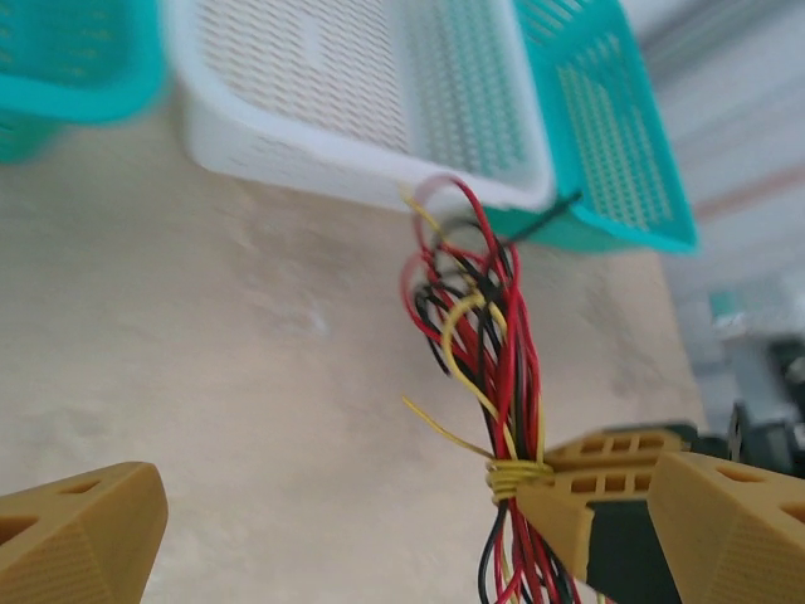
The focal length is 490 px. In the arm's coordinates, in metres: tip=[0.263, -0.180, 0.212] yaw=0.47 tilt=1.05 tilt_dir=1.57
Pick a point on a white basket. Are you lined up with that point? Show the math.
White basket: pixel (354, 100)
Going straight down, the gripper lands at: (145, 502)
Error right in the picture ≈ 0.090 m
Error up in the picture ≈ 0.305 m
Picture right, in the arm's axes = (cos(yaw), sin(yaw)) = (cos(0.47), sin(0.47)) = (0.892, 0.453)
Picture up, in the arm's axes = (-sin(yaw), cos(yaw)) = (-0.453, 0.892)
Move = error right × picture right + error up × picture up = 0.090 × (0.892, 0.453) + 0.305 × (-0.453, 0.892) = (-0.058, 0.313) m
New position = tip + move = (0.263, -0.180) + (-0.058, 0.313) = (0.205, 0.133) m
Length of the move = √((-0.058)² + 0.313²) = 0.318 m
Lined up (within 0.02 m)? 0.318 ≥ 0.02, so no
